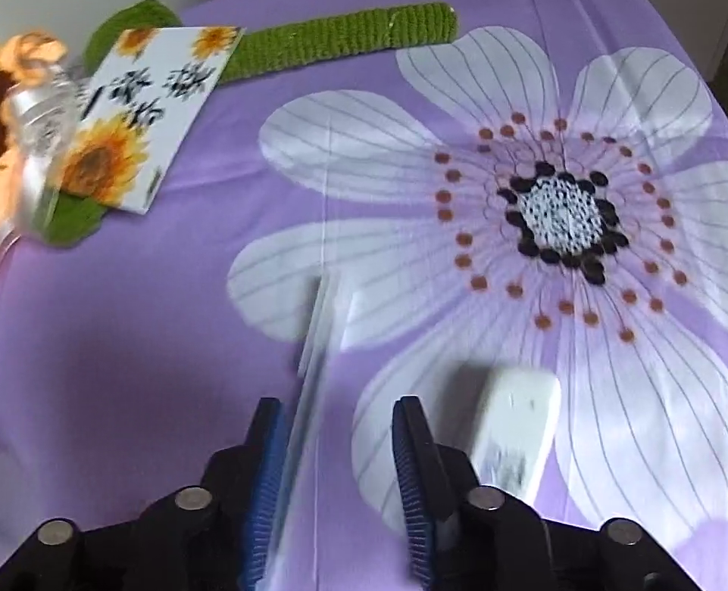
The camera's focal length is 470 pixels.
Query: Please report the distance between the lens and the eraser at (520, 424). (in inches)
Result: Around 5.0 inches.
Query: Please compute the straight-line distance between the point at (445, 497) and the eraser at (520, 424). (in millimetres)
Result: I'd say 55 millimetres.
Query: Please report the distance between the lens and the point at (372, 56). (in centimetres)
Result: Depth: 21.6 centimetres.
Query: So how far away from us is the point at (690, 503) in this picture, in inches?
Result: Around 4.7 inches.
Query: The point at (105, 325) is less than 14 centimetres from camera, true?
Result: No
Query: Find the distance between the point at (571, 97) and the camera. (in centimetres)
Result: I'd say 18.5 centimetres.
